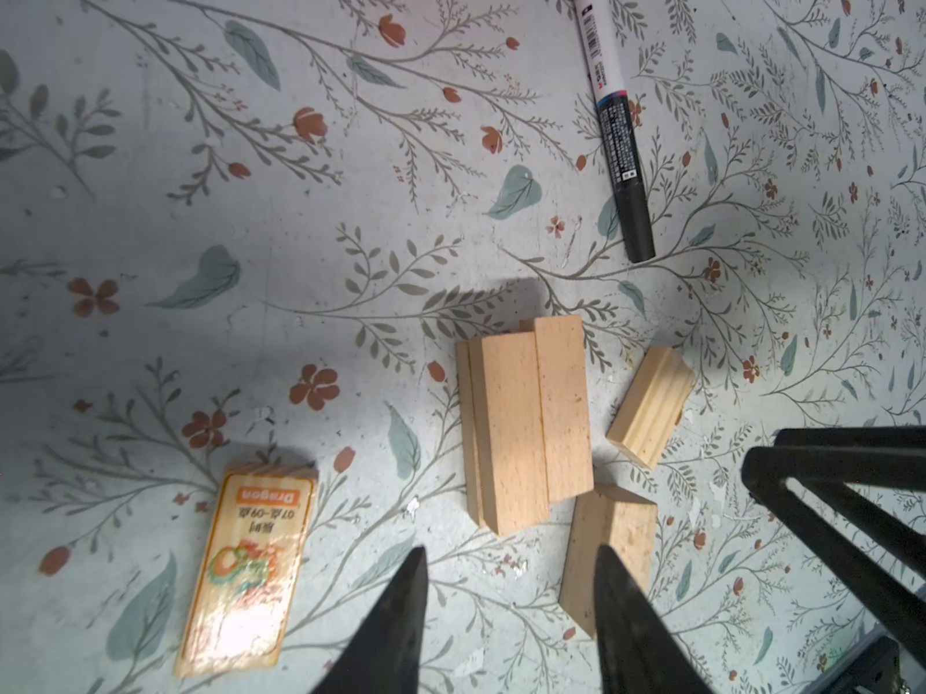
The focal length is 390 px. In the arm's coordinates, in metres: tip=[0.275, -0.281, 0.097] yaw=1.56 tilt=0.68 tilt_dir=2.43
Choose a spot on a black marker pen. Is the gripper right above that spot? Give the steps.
Black marker pen: at (596, 22)
Going straight down, the gripper lands at: (415, 480)
Offset right in the picture ≈ 0.085 m
Offset up in the picture ≈ 0.207 m
Picture right, in the arm's axes = (cos(yaw), sin(yaw)) = (cos(1.56), sin(1.56)) = (0.011, 1.000)
Picture up, in the arm's axes = (-sin(yaw), cos(yaw)) = (-1.000, 0.011)
Move = offset right * picture right + offset up * picture up = 0.085 * (0.011, 1.000) + 0.207 * (-1.000, 0.011) = (-0.206, 0.087) m
Goal = tip + move = (0.275, -0.281) + (-0.206, 0.087) = (0.069, -0.194) m
Length of the move = sqrt((-0.206)^2 + 0.087^2) = 0.224 m
Lined up (within 0.02 m)? 0.224 >= 0.02, so no
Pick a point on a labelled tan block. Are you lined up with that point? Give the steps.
Labelled tan block: at (650, 410)
Going straight down, the gripper lands at: (415, 480)
Offset right in the picture ≈ 0.125 m
Offset up in the picture ≈ 0.022 m
Picture right, in the arm's axes = (cos(yaw), sin(yaw)) = (cos(1.56), sin(1.56)) = (0.011, 1.000)
Picture up, in the arm's axes = (-sin(yaw), cos(yaw)) = (-1.000, 0.011)
Move = offset right * picture right + offset up * picture up = 0.125 * (0.011, 1.000) + 0.022 * (-1.000, 0.011) = (-0.021, 0.125) m
Goal = tip + move = (0.275, -0.281) + (-0.021, 0.125) = (0.254, -0.156) m
Length of the move = sqrt((-0.021)^2 + 0.125^2) = 0.127 m
Lined up (within 0.02 m)? 0.127 >= 0.02, so no
